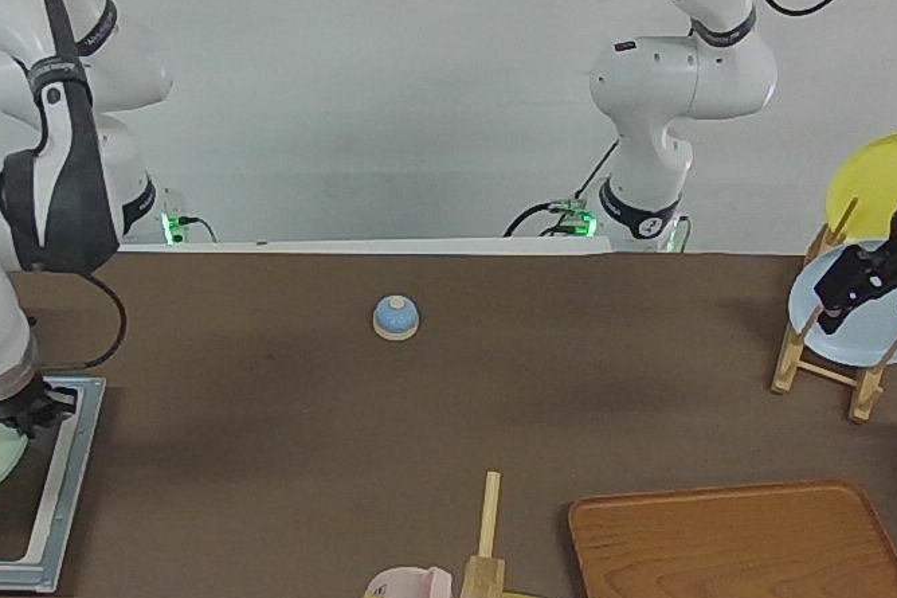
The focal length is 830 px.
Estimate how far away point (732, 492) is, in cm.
100.2
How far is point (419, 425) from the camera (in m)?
1.067
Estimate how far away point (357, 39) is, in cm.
162.3
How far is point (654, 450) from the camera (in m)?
1.045
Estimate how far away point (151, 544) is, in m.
0.963
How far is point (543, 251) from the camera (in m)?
1.255
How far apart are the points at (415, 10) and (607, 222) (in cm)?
60.0
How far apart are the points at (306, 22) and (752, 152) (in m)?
1.039
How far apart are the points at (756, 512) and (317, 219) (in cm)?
130.5
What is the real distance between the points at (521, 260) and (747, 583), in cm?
56.2
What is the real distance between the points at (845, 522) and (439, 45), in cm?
115.8
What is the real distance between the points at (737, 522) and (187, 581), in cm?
64.9
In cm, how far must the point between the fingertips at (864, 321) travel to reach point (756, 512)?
27.6
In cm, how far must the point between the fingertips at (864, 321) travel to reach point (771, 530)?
28.2
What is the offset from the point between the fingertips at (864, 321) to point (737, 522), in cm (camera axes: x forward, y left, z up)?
17.2, 4.8, -21.9
